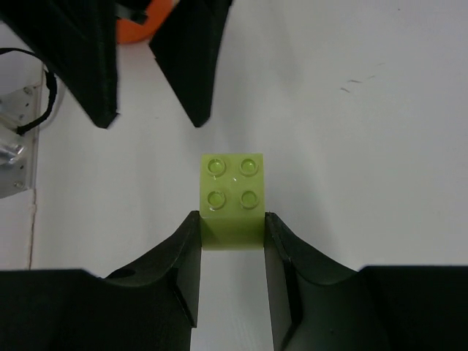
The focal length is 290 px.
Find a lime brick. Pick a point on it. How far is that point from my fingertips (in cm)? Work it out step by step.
Where the fingertips would meet: at (233, 221), depth: about 14.9 cm
Lime brick: at (231, 177), depth: about 13.9 cm
Forward = object depth - fingertip depth = 13.9 - 14.9 = -1.0 cm
Right of the fingertips: about -0.1 cm
Down from the fingertips: about -2.2 cm
Distance = sqrt(forward^2 + right^2 + down^2) = sqrt((-1.0)^2 + (-0.1)^2 + (-2.2)^2) = 2.4 cm
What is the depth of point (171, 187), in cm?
37.4
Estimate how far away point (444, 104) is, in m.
0.329
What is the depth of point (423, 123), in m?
0.327
